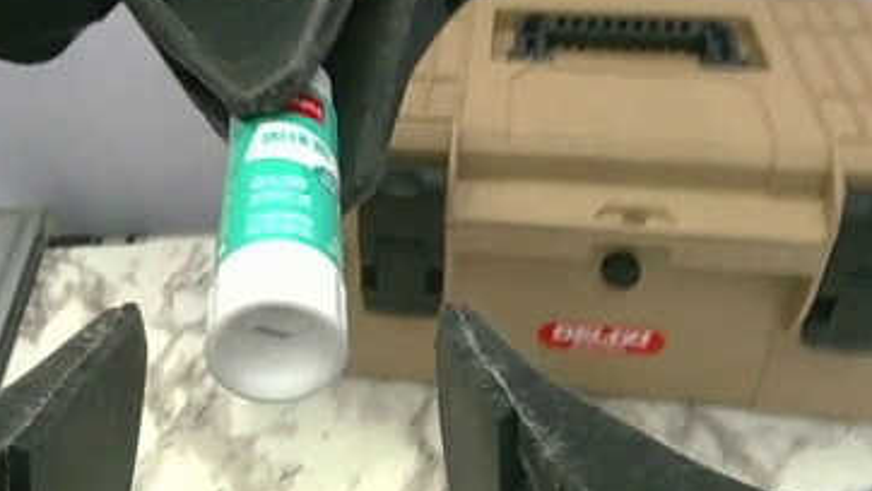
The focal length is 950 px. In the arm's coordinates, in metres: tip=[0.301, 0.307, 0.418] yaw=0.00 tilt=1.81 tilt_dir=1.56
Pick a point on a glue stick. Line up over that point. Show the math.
Glue stick: pixel (278, 345)
Going straight down, the gripper lands at: (288, 325)
Offset right in the picture: about -0.001 m
Offset up in the picture: about -0.017 m
Picture right, in the arm's axes = (cos(yaw), sin(yaw)) = (cos(0.00), sin(0.00)) = (1.000, 0.000)
Picture up, in the arm's axes = (-sin(yaw), cos(yaw)) = (0.000, 1.000)
Move = offset right * picture right + offset up * picture up = -0.001 * (1.000, 0.000) + (-0.017) * (0.000, 1.000) = (-0.001, -0.017) m
Goal = tip + move = (0.301, 0.307) + (-0.001, -0.017) = (0.300, 0.290) m
Length of the move = sqrt((-0.001)^2 + (-0.017)^2) = 0.017 m
Lined up to begin with (within 0.02 m)? 0.017 < 0.02, so yes
